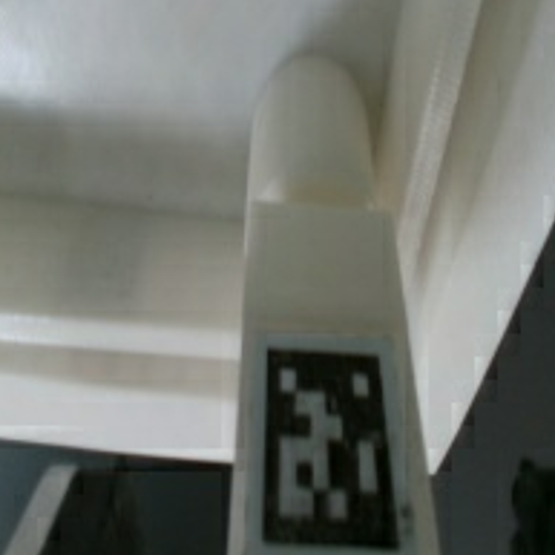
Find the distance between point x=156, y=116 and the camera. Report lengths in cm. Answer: 12.8
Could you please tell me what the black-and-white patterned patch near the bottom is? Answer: A printed fiducial marker
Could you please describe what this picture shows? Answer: A slightly blurry close-up shows a pale, round-tipped part bearing a black-and-white square-patterned marker, in front of a large off-white structure with raised edges and a dark background.
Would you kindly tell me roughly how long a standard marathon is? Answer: About 42.2 kilometres
